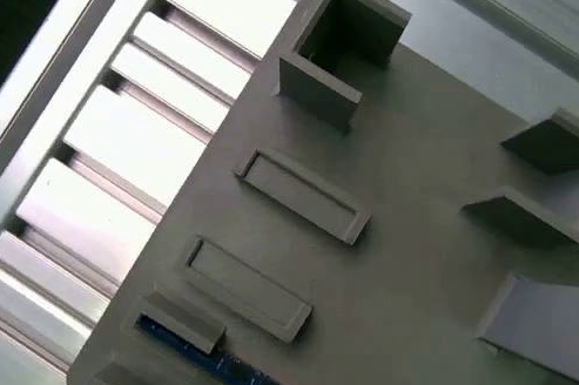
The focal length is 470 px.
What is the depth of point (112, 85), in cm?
21.2
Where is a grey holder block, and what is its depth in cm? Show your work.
Location: (275, 174)
Opposite edges: (249, 158), (362, 228)
Size in the image = sqrt((362 - 249)**2 + (228 - 158)**2) = 133 px
Real size ~ 5.4 cm
Distance from the camera = focal length * real size / size in the image = 470 * 5.4 / 133 = 19.1 cm
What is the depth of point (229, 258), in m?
0.195
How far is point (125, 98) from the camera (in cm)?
21.2
